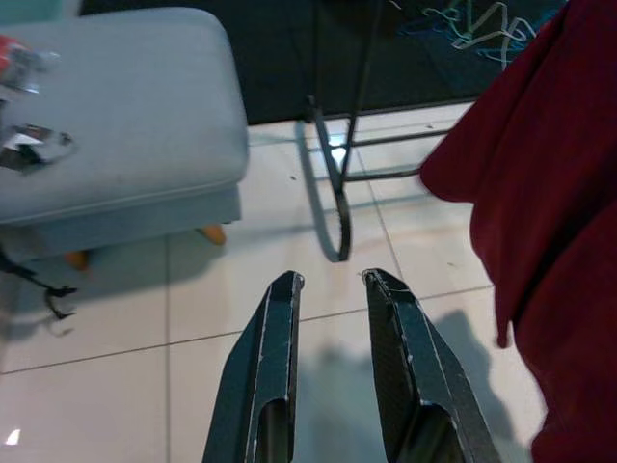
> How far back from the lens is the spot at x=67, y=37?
about 0.844 m
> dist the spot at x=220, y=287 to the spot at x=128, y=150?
about 0.384 m
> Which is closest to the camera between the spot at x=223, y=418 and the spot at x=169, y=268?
the spot at x=223, y=418
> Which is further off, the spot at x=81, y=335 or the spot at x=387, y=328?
the spot at x=81, y=335
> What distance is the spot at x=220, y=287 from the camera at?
about 0.924 m
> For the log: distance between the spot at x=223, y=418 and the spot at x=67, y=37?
about 1.030 m
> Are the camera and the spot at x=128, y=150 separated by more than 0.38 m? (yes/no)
yes
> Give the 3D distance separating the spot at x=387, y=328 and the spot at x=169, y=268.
about 0.939 m
